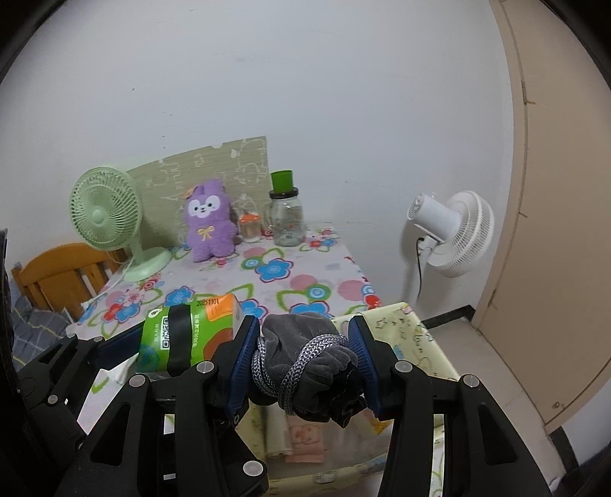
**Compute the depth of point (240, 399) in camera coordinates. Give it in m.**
0.08 metres

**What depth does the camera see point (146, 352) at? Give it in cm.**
12 centimetres

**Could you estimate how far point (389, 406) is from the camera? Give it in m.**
0.06 metres

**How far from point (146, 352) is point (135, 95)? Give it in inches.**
29 inches

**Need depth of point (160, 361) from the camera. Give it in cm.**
12 centimetres

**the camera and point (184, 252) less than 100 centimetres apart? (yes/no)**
yes

